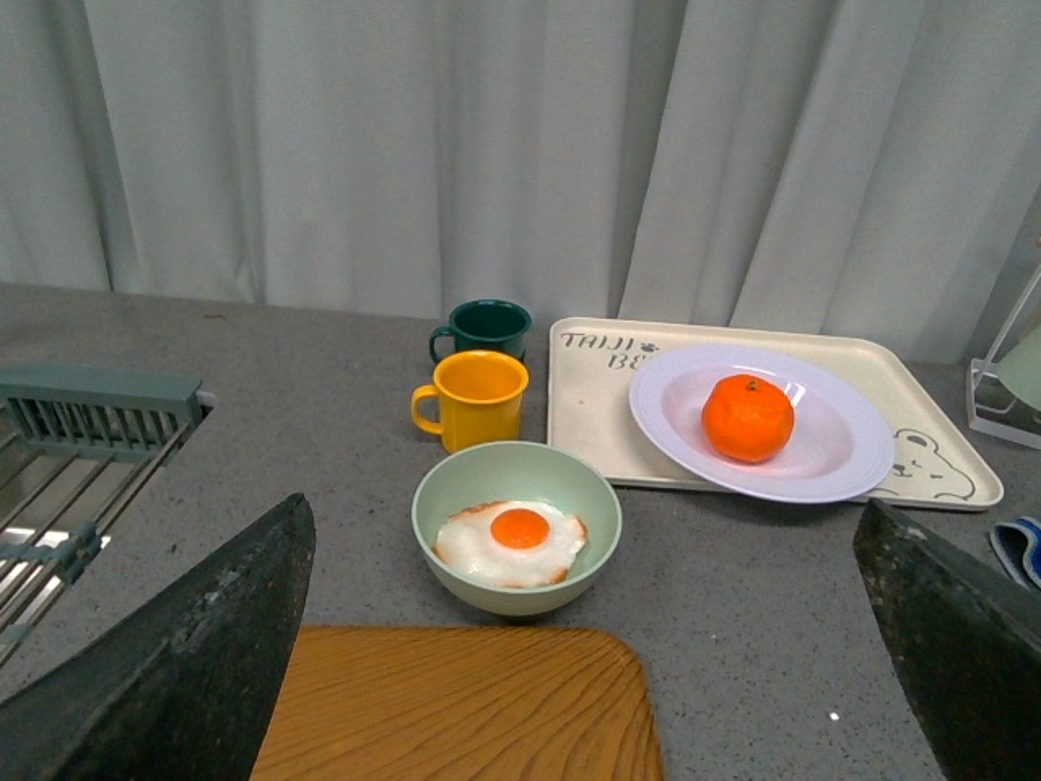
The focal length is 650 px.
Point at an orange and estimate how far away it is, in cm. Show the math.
Pixel: (745, 414)
Endpoints: (707, 399), (787, 439)
Span in the image = sqrt((787 - 707)**2 + (439 - 399)**2) = 89 px
True span ~ 7.2 cm
Depth = focal length * true span / span in the image = 650 * 7.2 / 89 = 52.6 cm
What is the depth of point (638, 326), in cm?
74.4
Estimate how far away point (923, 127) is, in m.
0.60
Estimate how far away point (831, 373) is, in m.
0.70
